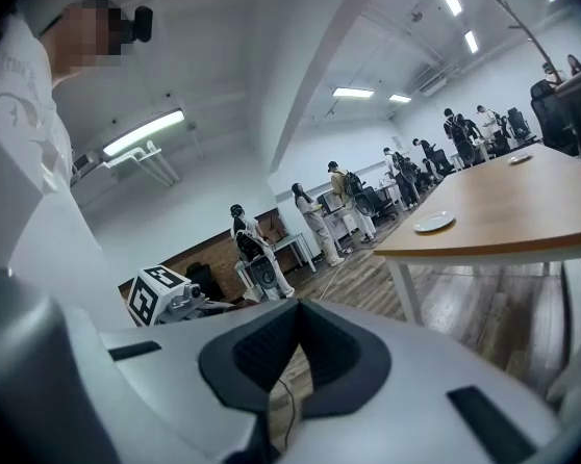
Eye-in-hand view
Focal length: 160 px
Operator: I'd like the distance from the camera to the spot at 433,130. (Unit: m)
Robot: The depth of the spot at 433,130 is 3.15 metres.
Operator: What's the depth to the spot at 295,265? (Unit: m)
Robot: The spot at 295,265 sits 3.22 metres from the camera.
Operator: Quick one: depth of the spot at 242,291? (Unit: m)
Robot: The spot at 242,291 has a depth from the camera of 2.95 metres.
